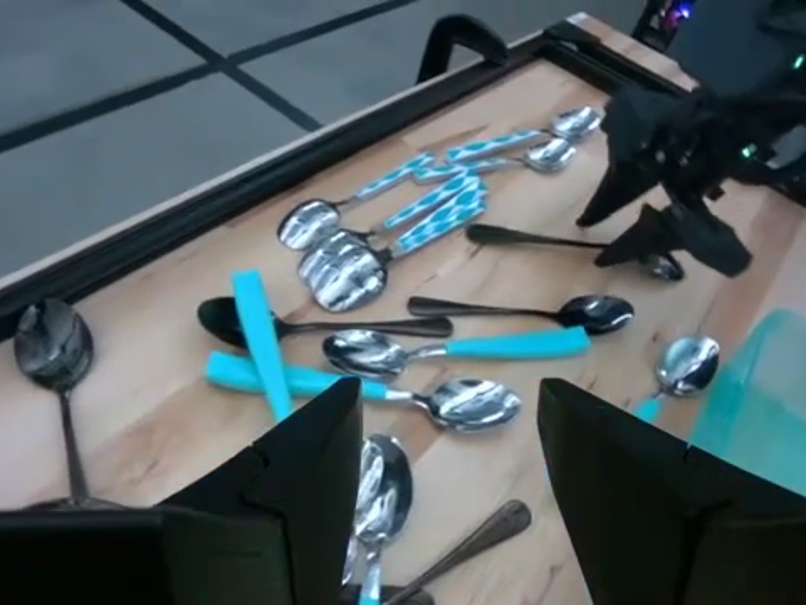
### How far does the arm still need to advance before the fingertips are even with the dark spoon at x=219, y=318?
approximately 8 inches

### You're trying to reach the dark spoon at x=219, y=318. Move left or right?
left

